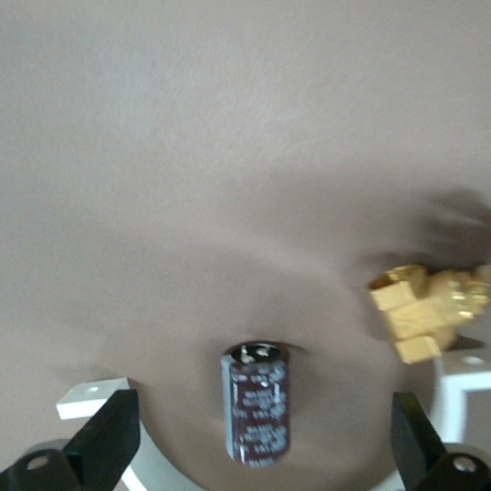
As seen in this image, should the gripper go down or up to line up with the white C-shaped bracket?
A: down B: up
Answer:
A: down
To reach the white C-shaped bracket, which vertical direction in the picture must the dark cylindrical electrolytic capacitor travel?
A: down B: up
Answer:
A: down
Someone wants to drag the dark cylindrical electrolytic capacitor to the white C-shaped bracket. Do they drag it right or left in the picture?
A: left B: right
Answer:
A: left
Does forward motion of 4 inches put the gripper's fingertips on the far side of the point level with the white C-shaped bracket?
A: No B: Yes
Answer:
B: Yes
